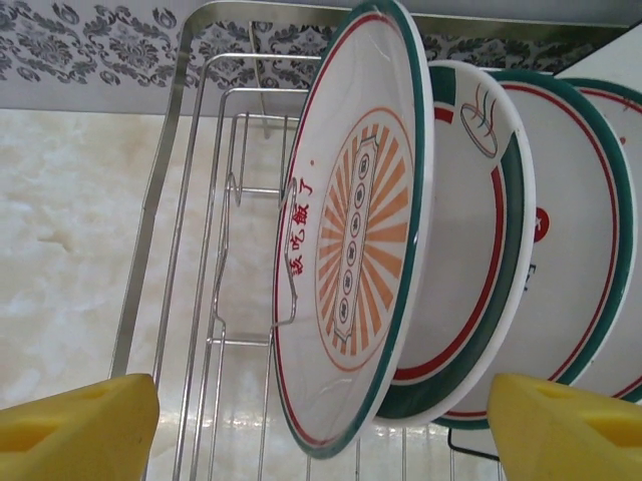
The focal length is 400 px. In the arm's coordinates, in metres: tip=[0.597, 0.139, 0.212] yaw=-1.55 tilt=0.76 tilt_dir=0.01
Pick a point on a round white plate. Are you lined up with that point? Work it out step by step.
Round white plate: at (585, 224)
Where the gripper would land if it went straight down: (318, 378)
Gap right in the picture ≈ 0.103 m
Gap up in the picture ≈ 0.059 m
Picture right, in the arm's axes = (cos(yaw), sin(yaw)) = (cos(-1.55), sin(-1.55)) = (0.021, -1.000)
Picture up, in the arm's axes = (-sin(yaw), cos(yaw)) = (1.000, 0.021)
Move = gap right · picture right + gap up · picture up = 0.103 · (0.021, -1.000) + 0.059 · (1.000, 0.021) = (0.061, -0.102) m
New position = tip + move = (0.597, 0.139) + (0.061, -0.102) = (0.658, 0.037) m
Distance to move = √(0.061² + (-0.102)²) = 0.119 m
Lined up (within 0.02 m)? 0.119 ≥ 0.02, so no
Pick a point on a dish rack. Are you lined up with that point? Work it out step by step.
Dish rack: at (213, 341)
Where the gripper would land if it went straight down: (318, 378)
Gap right in the picture ≈ -0.075 m
Gap up in the picture ≈ 0.027 m
Picture right, in the arm's axes = (cos(yaw), sin(yaw)) = (cos(-1.55), sin(-1.55)) = (0.021, -1.000)
Picture up, in the arm's axes = (-sin(yaw), cos(yaw)) = (1.000, 0.021)
Move = gap right · picture right + gap up · picture up = -0.075 · (0.021, -1.000) + 0.027 · (1.000, 0.021) = (0.025, 0.076) m
New position = tip + move = (0.597, 0.139) + (0.025, 0.076) = (0.622, 0.215) m
Distance to move = √(0.025² + 0.076²) = 0.080 m
Lined up (within 0.02 m)? 0.080 ≥ 0.02, so no
